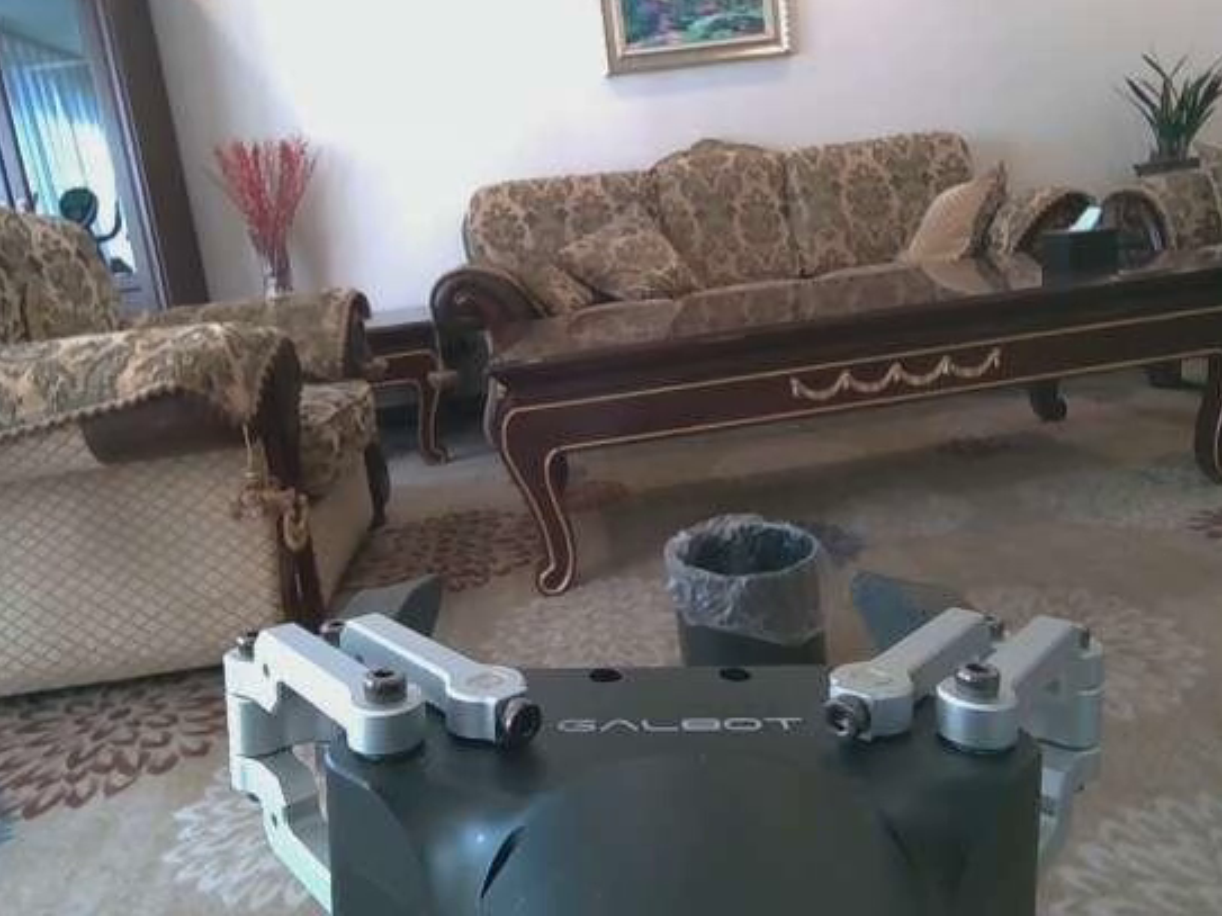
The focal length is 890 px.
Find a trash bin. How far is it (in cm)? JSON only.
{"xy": [748, 590], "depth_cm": 118.8}
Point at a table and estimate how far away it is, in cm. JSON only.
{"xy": [894, 318], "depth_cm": 180.7}
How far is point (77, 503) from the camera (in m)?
1.533
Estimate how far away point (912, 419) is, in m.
2.797
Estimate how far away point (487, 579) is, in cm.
201.0
